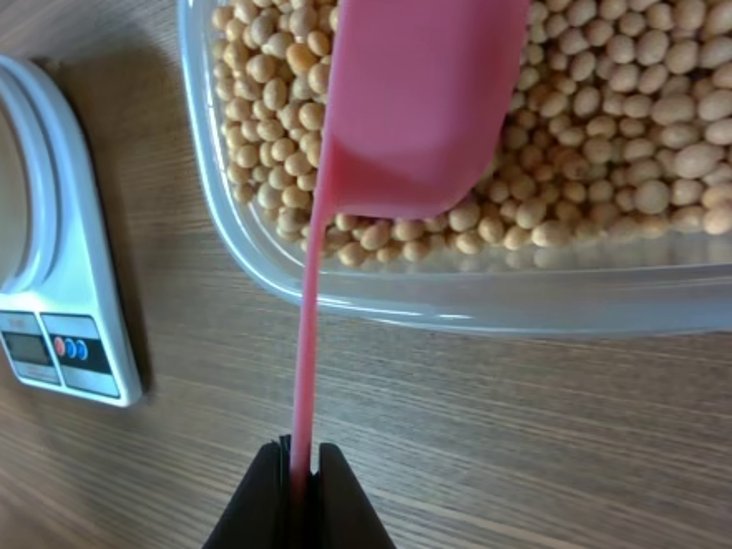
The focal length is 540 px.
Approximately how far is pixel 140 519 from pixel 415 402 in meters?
0.254

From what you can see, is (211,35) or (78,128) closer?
(211,35)

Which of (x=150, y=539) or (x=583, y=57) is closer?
(x=583, y=57)

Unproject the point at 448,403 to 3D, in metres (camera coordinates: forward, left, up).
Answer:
(0.211, -0.031, -0.050)

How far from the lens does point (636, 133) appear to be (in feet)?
0.421

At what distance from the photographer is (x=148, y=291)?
0.296 metres

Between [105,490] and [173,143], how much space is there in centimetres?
27.0

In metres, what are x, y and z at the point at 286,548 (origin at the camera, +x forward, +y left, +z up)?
(0.073, 0.011, -0.037)

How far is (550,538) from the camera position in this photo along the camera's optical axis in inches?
7.92

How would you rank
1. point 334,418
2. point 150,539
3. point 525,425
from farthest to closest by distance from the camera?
1. point 150,539
2. point 334,418
3. point 525,425

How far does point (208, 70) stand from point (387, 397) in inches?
5.66

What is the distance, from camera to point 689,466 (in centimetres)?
17.3

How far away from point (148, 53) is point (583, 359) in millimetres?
237

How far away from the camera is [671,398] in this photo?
0.563 feet

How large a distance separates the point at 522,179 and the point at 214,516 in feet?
0.897

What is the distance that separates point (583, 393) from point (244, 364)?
0.509 feet

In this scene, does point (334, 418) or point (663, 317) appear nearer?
point (663, 317)

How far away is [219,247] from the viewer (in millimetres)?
259

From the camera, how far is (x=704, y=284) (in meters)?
0.100

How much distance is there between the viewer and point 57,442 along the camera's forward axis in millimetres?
402

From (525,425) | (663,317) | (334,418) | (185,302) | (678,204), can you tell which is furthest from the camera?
(185,302)

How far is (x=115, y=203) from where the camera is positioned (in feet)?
0.968

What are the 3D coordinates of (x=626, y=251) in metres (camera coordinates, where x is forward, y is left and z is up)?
(0.120, -0.054, 0.005)
